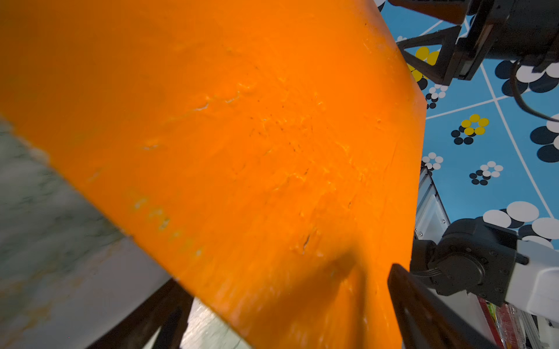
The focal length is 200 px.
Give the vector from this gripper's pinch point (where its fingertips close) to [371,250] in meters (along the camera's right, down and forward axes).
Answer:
(0.048, -0.004, 0.017)

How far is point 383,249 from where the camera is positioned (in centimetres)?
12.0

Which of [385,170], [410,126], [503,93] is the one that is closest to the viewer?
[385,170]

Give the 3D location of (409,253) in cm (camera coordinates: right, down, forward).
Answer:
(8.6, 6.0, 14.0)

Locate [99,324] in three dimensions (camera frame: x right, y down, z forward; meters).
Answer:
(-0.122, 0.097, 0.126)

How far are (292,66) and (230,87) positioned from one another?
4.4cm

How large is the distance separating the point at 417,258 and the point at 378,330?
0.234 metres

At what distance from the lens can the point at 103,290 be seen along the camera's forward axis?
13.1cm

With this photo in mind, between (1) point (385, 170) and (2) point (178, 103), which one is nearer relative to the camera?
(2) point (178, 103)

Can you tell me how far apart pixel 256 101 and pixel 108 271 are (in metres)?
0.154

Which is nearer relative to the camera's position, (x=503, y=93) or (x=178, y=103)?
(x=178, y=103)

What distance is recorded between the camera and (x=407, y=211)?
0.154 metres

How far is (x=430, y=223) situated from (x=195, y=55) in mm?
564

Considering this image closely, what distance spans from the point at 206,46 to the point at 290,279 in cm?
9.1

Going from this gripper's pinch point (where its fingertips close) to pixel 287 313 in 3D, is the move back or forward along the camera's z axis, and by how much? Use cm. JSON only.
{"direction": "back", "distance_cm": 2.0}

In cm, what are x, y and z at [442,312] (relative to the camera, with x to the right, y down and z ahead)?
(5.1, 4.7, 6.5)

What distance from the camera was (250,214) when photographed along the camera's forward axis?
0.072 m

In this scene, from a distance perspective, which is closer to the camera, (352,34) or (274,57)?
(274,57)

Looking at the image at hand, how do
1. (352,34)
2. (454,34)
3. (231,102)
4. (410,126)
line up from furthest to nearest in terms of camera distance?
1. (454,34)
2. (410,126)
3. (352,34)
4. (231,102)

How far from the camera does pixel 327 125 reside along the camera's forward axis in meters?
0.114

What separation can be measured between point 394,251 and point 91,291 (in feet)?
0.656

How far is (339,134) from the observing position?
0.121 meters

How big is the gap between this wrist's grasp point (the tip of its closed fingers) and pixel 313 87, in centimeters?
9.5

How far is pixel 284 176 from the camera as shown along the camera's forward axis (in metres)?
0.084

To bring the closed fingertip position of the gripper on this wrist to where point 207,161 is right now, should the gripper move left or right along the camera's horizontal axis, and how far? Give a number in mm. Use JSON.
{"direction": "left", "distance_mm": 27}

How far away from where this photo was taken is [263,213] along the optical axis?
75 millimetres

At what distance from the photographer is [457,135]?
0.480m
